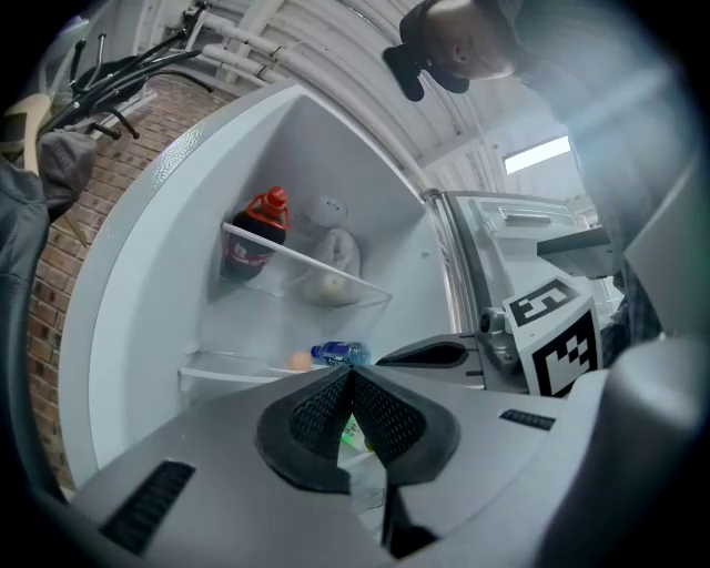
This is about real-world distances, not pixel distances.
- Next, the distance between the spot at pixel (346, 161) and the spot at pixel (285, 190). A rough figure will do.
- approx. 17 cm
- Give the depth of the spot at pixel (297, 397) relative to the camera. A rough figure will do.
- approx. 6 cm
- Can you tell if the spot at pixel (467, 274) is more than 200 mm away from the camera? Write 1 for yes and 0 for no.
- 1
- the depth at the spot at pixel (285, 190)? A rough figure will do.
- approx. 38 cm
